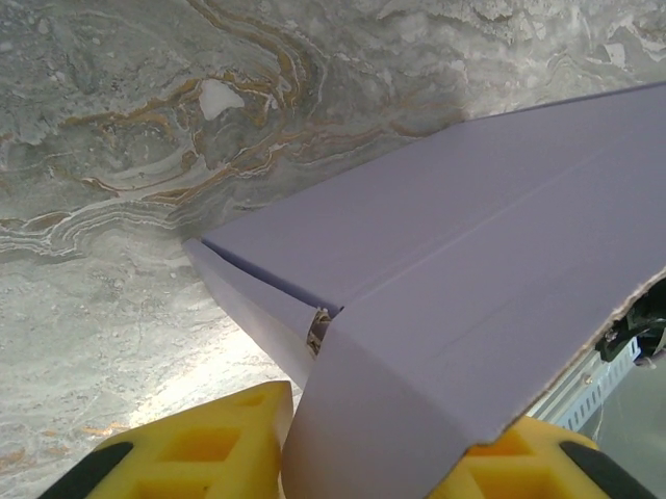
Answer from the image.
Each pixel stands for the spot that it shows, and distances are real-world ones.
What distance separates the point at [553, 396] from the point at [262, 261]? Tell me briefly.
Looks like 35.5 centimeters.
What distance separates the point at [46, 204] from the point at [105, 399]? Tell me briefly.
Looks like 9.5 centimeters.
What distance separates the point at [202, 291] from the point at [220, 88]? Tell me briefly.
Looks like 10.2 centimeters.
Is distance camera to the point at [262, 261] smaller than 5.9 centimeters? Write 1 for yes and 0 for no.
0
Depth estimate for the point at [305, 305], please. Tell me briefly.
The depth is 10.8 centimeters.
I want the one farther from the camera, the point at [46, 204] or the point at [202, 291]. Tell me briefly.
The point at [202, 291] is further away.
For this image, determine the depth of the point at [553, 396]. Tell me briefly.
The camera is 38.1 centimeters from the point at [553, 396].
